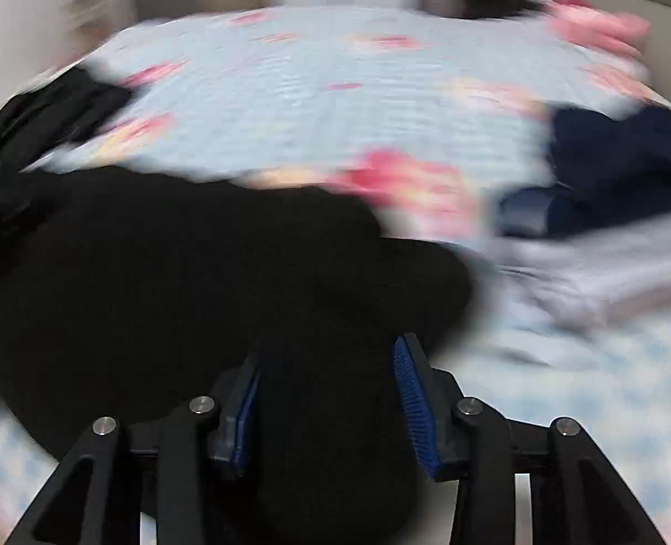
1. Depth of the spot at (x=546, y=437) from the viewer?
0.065 m
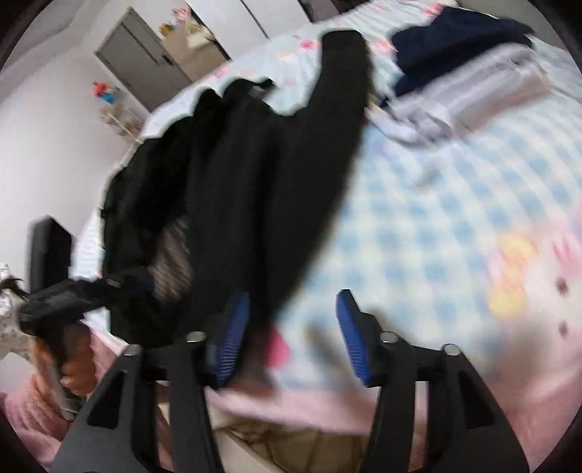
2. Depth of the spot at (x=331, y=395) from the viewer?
0.131 m
